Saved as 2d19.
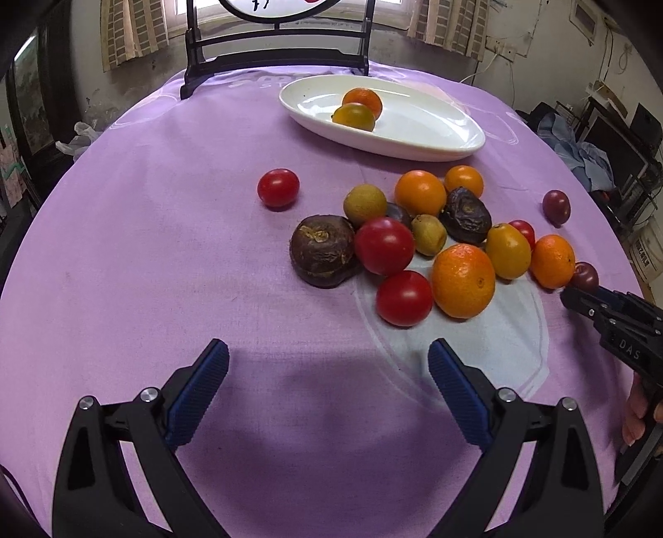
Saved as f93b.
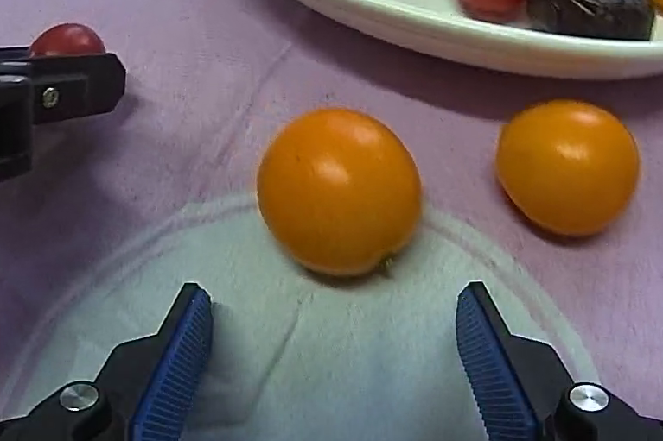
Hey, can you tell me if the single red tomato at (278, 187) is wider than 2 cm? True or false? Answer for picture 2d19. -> True
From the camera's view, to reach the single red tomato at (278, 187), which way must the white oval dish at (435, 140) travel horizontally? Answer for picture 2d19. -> Left
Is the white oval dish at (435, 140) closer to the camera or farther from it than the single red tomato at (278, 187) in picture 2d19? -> Farther
